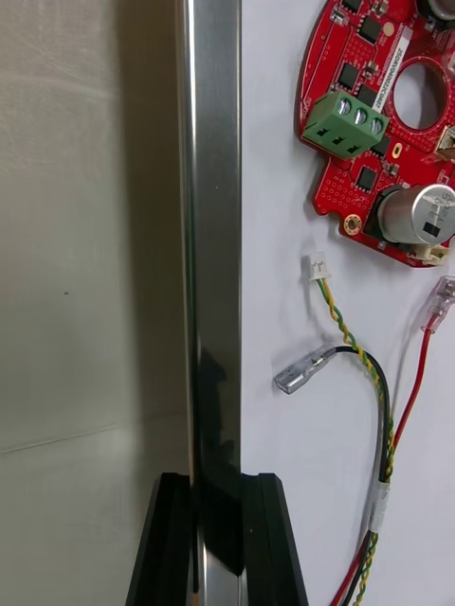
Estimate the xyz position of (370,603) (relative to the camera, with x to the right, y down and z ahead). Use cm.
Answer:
(7.8, 15.6, 19.2)

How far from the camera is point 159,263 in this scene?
109mm

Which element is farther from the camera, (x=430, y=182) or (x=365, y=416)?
(x=365, y=416)

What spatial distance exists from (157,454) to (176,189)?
0.278ft

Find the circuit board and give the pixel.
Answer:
(384, 123)

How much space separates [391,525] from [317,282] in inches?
5.39

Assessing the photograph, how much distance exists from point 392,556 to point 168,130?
22.3 cm

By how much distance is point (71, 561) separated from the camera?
4.79 inches

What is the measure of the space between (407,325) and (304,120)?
0.298ft

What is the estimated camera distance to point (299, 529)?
159 mm

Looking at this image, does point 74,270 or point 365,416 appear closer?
point 74,270

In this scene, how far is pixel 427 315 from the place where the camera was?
0.507ft

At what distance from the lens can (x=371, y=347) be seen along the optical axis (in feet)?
0.48

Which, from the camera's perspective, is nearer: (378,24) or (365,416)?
(378,24)

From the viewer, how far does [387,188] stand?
0.13 m

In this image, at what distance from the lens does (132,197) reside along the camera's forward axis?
0.335ft

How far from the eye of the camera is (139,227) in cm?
10.5

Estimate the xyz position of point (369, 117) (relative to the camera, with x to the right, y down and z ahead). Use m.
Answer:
(0.043, -0.053, 0.105)
